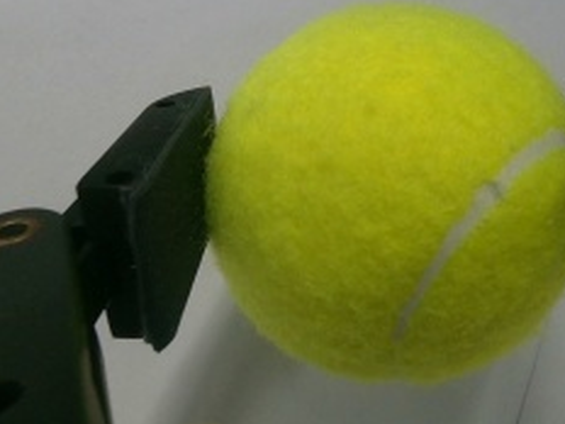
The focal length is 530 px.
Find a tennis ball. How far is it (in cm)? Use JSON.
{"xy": [400, 183], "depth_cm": 7.9}
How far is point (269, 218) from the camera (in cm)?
8.6
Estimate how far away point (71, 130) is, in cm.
15.2
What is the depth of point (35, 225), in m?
0.074
